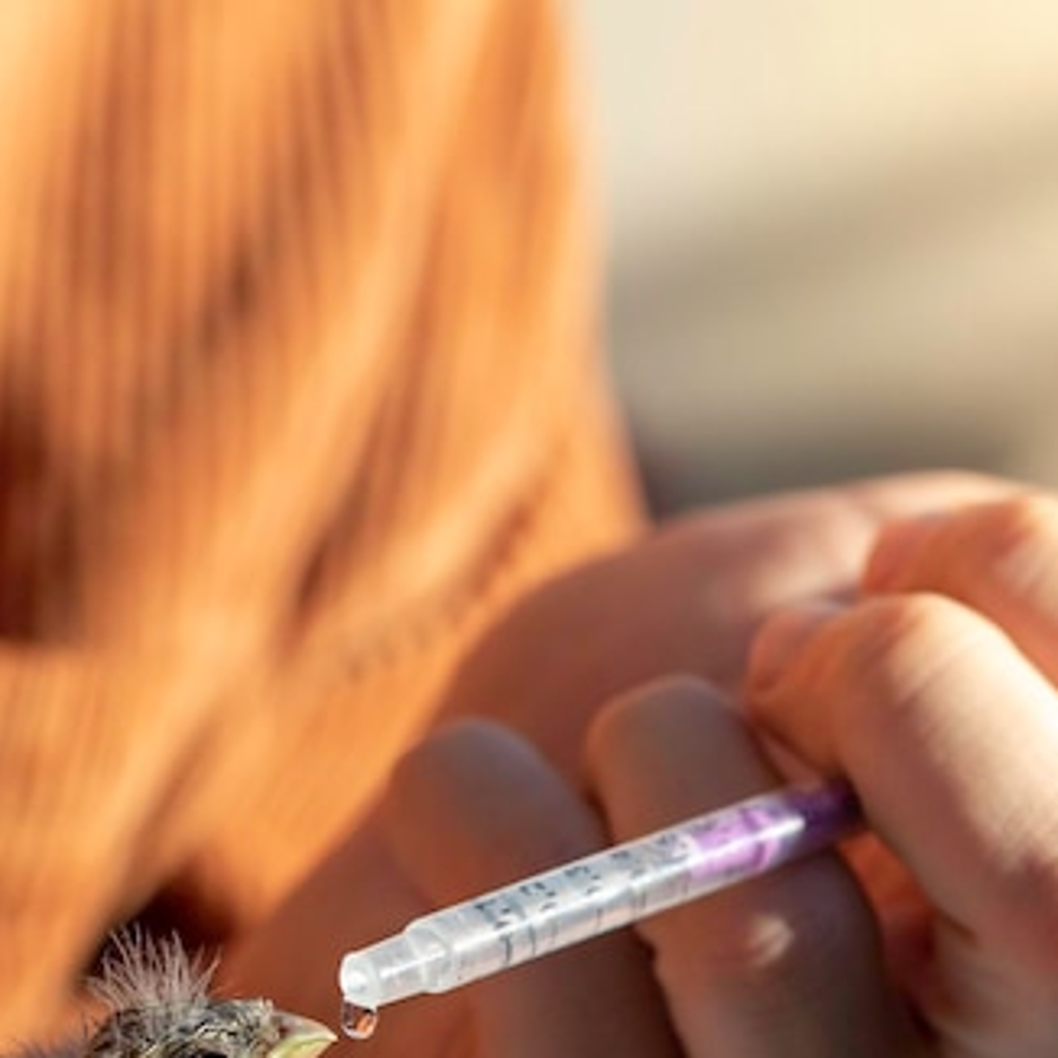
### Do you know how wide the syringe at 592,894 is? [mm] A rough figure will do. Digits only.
8

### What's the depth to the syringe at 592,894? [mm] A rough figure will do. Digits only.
475

